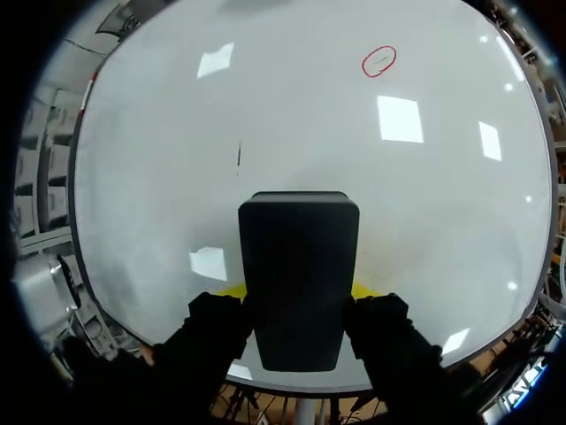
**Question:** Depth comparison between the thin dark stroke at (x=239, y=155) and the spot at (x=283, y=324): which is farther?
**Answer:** The thin dark stroke at (x=239, y=155) is the more distant one.

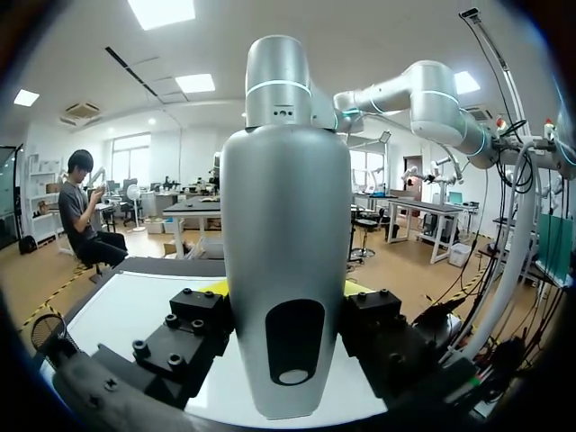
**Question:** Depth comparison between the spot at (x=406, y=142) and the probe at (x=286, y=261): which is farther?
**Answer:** The spot at (x=406, y=142) is the more distant one.

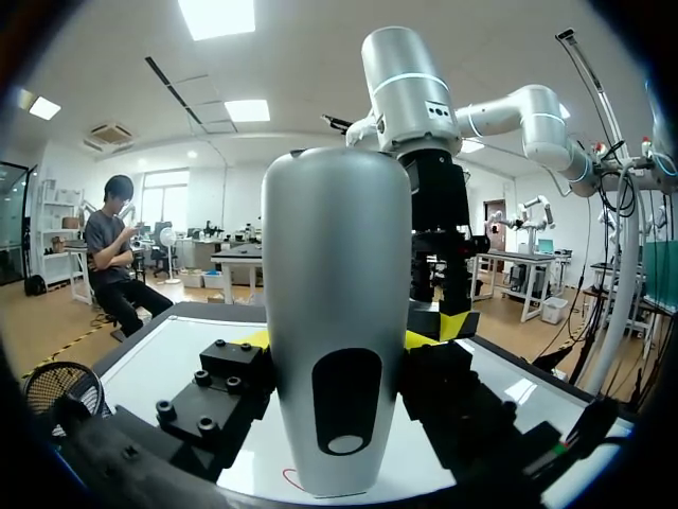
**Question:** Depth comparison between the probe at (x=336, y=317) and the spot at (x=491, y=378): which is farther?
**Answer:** The spot at (x=491, y=378) is the more distant one.

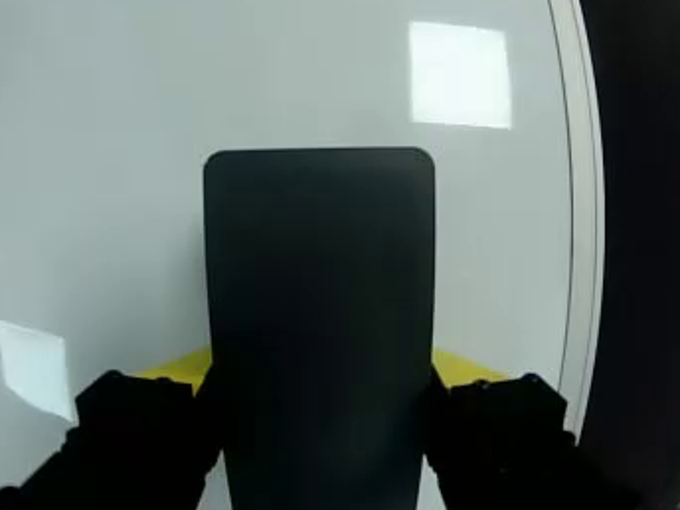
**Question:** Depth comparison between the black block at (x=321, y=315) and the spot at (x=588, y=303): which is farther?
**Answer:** The spot at (x=588, y=303) is the more distant one.

